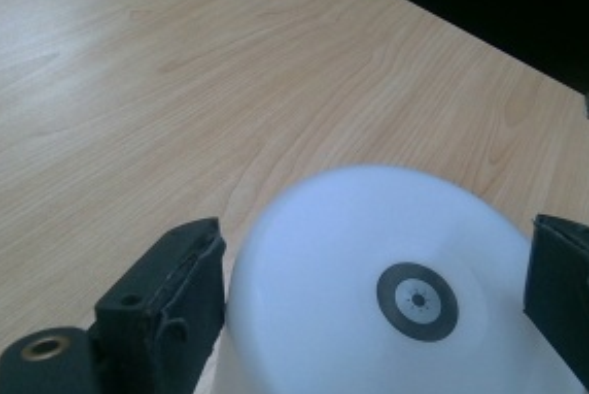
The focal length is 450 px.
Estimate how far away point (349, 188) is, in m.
0.11
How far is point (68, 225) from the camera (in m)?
0.21
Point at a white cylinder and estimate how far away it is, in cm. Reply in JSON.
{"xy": [392, 370], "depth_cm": 8.9}
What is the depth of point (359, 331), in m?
0.09
